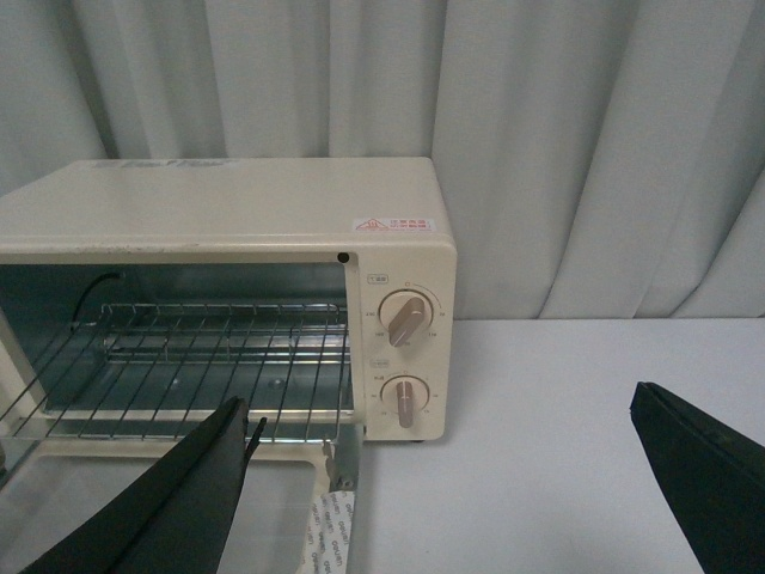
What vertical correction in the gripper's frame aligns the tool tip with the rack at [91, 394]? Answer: 22.0 cm down
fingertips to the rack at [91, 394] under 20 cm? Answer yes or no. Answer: No
